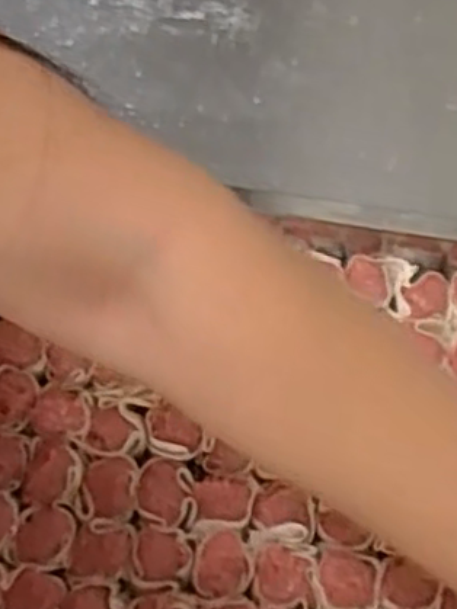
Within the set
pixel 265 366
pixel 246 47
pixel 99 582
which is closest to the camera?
pixel 265 366

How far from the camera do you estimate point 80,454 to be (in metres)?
0.469

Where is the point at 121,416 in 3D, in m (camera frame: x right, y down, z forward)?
(-0.053, 0.055, 0.473)

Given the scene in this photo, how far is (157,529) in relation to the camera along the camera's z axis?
455 millimetres

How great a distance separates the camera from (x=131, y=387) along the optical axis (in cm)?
47.8

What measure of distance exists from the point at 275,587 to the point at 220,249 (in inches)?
9.28

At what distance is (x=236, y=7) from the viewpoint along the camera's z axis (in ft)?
2.016

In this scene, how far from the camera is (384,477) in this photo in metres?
0.297

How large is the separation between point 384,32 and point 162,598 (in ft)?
1.237

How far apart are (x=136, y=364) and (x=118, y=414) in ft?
0.623

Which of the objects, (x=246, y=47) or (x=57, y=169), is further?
(x=246, y=47)

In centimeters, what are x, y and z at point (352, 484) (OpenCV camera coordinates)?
(3.8, 5.5, 30.3)

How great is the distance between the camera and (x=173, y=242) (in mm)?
260

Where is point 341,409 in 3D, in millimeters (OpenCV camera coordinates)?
(33, 30, 285)

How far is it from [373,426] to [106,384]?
222 mm

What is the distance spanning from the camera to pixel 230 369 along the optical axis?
0.929ft

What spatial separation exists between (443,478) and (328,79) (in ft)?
1.169

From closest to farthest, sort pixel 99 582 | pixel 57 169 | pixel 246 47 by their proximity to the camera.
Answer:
pixel 57 169 < pixel 99 582 < pixel 246 47

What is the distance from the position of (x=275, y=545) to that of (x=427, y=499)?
17.6 centimetres

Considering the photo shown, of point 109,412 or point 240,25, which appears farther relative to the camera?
point 240,25

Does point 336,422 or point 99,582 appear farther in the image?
point 99,582

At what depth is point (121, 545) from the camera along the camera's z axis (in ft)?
1.484

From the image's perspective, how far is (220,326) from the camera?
275 mm
